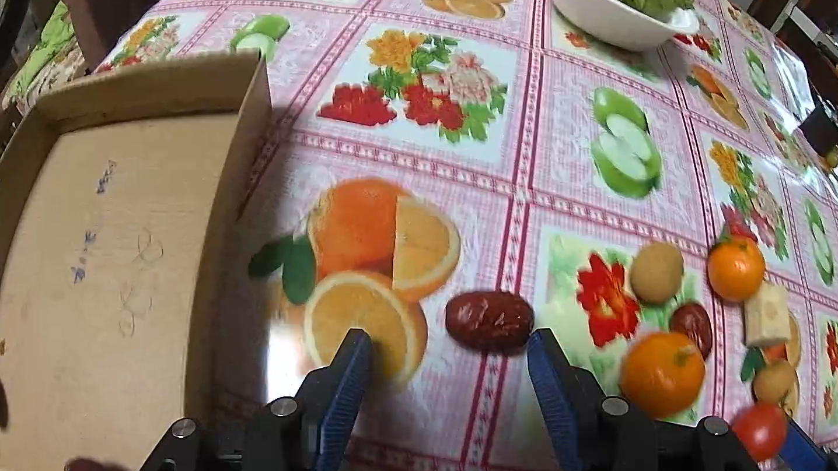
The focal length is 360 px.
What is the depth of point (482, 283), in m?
0.141
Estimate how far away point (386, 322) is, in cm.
12.9
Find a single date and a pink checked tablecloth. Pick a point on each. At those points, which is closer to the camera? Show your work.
Single date: at (489, 321), depth ≈ 11.9 cm
Pink checked tablecloth: at (502, 189), depth ≈ 16.2 cm
Comparison: 11.9 < 16.2
Answer: single date
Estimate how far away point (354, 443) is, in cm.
10.8
